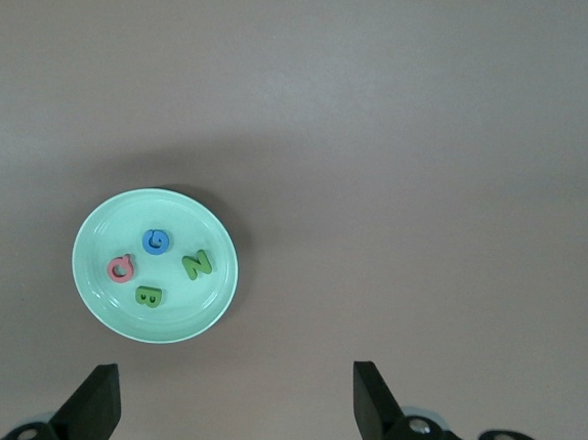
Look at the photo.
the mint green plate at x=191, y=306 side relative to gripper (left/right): left
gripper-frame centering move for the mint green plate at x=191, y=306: left 78 mm and down 83 mm
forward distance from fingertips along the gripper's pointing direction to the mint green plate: 336 mm
